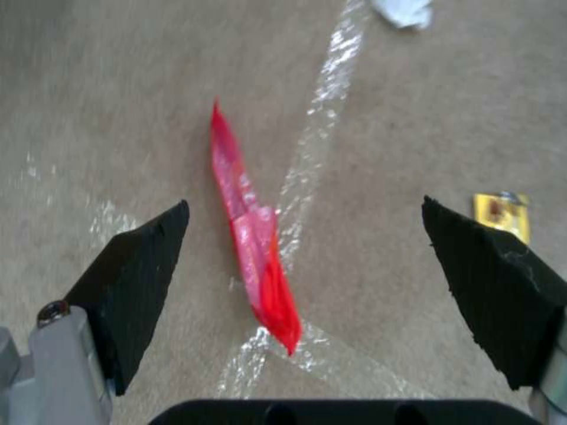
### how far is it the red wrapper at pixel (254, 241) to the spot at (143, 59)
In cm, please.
About 22 cm apart.

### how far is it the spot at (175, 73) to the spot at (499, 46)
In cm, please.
About 47 cm apart.

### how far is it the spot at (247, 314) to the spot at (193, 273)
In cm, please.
About 7 cm apart.

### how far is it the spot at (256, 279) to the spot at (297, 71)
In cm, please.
About 21 cm apart.

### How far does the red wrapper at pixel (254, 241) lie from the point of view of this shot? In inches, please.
I'd estimate 12 in.

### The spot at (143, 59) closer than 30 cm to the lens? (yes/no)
no

